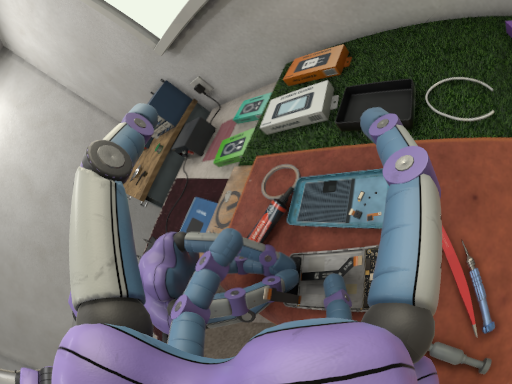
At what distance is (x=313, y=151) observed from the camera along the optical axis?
0.35 meters

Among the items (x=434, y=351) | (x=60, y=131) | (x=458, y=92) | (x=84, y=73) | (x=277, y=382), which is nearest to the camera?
(x=277, y=382)

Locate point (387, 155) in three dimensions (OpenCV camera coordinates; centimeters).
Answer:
(5.9, -1.7, 8.8)

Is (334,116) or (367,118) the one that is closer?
(367,118)

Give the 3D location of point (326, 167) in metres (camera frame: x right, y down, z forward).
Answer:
(0.103, -0.036, 0.314)

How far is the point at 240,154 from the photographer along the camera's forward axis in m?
0.56

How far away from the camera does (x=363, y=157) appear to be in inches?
10.86

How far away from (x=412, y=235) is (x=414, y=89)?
1.018ft

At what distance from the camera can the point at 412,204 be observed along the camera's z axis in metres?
0.06

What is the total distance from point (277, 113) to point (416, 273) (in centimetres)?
42.6

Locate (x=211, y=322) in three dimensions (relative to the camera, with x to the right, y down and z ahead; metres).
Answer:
(-0.056, 0.165, 0.244)

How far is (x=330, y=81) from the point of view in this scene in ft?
1.33

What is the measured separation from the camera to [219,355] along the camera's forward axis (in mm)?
484

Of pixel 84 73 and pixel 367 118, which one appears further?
pixel 84 73

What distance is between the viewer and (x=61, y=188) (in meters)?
1.32

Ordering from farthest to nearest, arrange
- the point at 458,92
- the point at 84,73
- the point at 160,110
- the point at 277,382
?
the point at 84,73
the point at 160,110
the point at 458,92
the point at 277,382

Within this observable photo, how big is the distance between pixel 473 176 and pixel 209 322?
1.166 ft

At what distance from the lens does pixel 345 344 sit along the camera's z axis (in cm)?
2.4

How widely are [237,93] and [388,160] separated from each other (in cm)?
83.0

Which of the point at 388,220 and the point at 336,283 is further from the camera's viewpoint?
the point at 336,283

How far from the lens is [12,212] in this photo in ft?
3.31

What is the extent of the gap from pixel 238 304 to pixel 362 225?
0.16 meters

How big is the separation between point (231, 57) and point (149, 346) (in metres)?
0.76
